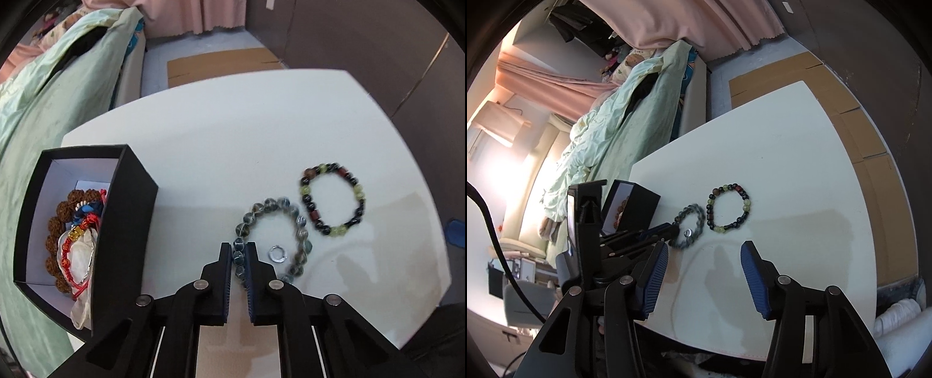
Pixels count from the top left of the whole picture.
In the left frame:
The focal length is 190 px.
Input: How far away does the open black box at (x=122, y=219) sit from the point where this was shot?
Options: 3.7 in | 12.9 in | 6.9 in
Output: 3.7 in
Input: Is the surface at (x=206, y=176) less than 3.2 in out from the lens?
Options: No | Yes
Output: No
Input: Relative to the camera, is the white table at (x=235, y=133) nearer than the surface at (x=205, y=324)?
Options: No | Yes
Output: No
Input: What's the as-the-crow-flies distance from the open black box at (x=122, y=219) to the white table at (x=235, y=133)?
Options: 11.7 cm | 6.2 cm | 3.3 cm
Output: 11.7 cm
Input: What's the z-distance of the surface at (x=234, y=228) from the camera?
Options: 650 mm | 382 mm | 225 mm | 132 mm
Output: 132 mm
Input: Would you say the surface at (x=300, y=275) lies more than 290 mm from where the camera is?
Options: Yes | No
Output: No
